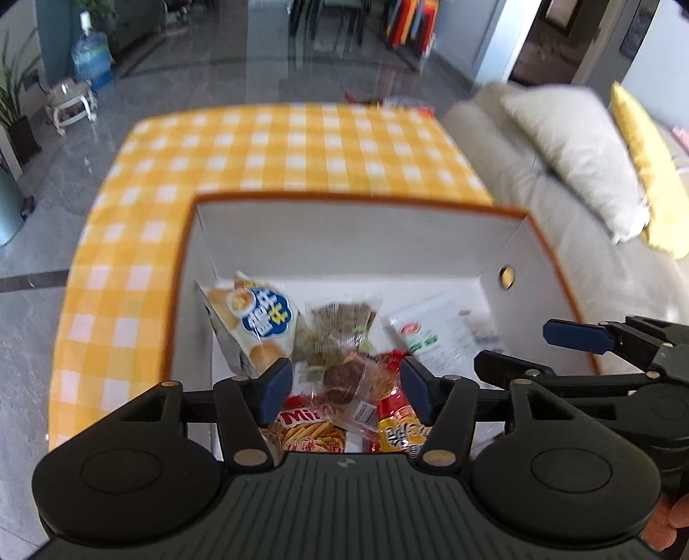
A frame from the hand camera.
white box position in the image	(345, 241)
the checked table at pixel (267, 142) distance from lens (cm)	42.2
